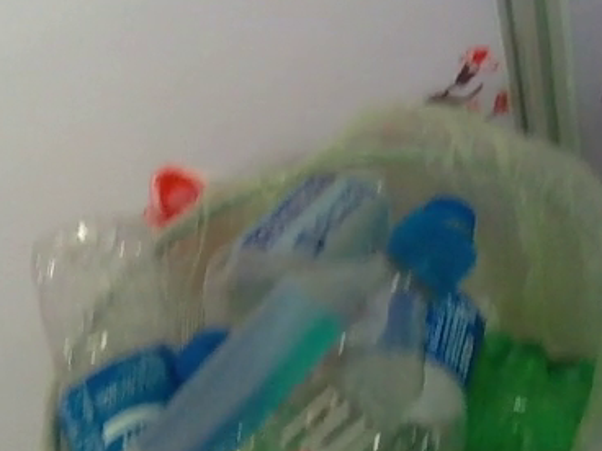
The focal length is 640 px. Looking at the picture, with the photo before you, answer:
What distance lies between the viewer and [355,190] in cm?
33.8

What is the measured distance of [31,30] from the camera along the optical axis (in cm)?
38.8

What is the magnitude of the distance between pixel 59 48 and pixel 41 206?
0.370 feet

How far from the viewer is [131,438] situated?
24.6 centimetres

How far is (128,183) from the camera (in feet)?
1.490

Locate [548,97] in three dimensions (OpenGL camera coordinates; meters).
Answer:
(0.183, 0.095, -0.493)

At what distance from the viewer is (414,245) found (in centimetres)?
27.0

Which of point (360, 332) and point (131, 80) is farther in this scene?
point (131, 80)

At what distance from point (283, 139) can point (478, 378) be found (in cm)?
24.6

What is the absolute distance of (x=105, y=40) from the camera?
0.404 metres

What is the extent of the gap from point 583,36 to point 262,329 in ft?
1.099

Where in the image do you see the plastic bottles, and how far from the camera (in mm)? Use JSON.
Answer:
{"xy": [285, 348], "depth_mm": 229}

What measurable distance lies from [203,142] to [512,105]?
0.244m

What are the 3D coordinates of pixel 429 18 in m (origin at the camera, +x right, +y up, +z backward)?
(0.089, 0.145, -0.464)

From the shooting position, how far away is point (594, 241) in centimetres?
26.4

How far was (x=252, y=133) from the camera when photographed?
1.525 ft

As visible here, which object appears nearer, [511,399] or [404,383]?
[404,383]

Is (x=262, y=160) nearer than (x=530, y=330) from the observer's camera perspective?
No
